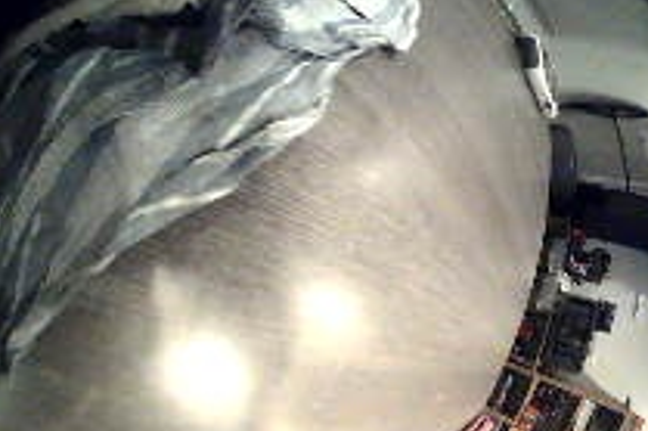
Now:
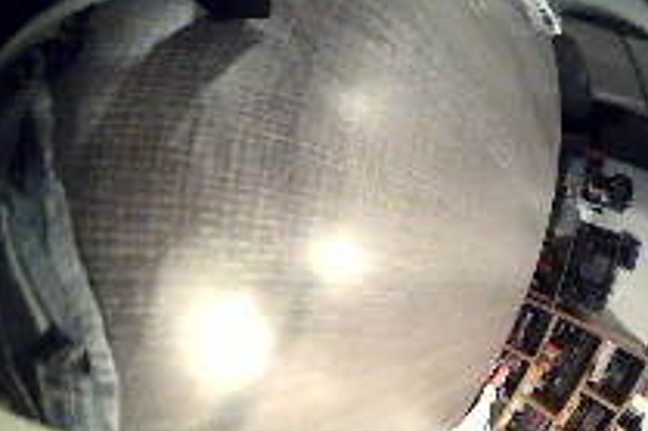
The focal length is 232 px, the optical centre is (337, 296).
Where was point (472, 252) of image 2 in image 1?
[507, 205]
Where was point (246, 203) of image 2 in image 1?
[461, 112]
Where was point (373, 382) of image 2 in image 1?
[475, 240]
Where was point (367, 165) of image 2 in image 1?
[482, 129]
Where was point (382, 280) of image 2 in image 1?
[483, 176]
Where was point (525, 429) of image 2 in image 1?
out of view
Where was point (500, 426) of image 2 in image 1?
out of view
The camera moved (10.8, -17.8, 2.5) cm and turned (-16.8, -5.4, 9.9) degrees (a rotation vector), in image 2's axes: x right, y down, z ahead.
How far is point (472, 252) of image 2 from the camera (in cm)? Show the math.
Same point in image 1: (507, 205)
Lens distortion: too large to triangulate
Depth by eye: about 14.3 cm
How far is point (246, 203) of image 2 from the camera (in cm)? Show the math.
Same point in image 1: (461, 112)
Lens distortion: too large to triangulate
Depth by eye: about 6.0 cm
